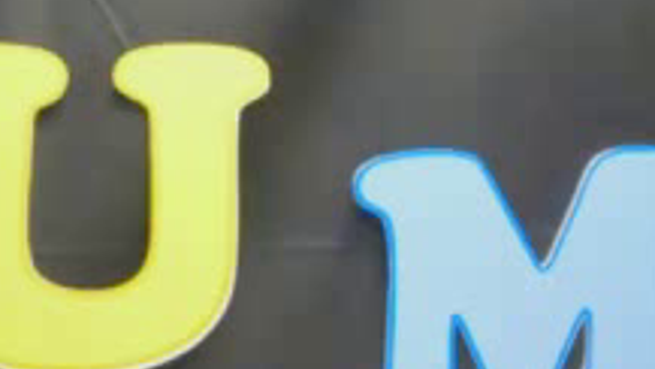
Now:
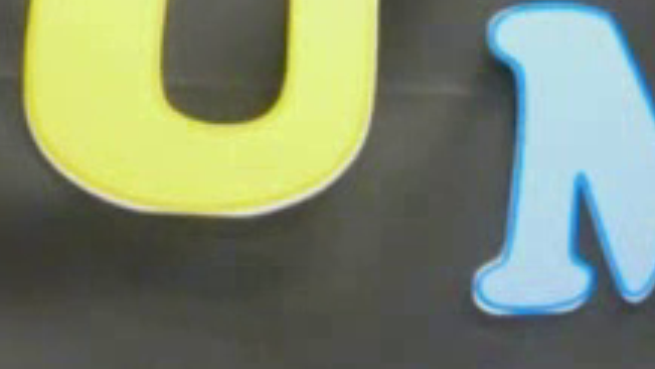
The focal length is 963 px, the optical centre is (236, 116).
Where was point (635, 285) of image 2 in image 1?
out of view
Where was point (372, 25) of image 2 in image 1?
[233, 187]
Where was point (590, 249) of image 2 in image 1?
out of view
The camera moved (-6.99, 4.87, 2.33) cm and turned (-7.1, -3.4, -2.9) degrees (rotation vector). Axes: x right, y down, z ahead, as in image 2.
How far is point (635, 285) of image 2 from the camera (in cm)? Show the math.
In image 1: out of view, so can't triangulate
Estimated depth ≈ 81.8 cm
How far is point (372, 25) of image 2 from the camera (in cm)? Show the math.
In image 1: (233, 187)
Lens distortion: too large to triangulate
Estimated depth ≈ 82.3 cm
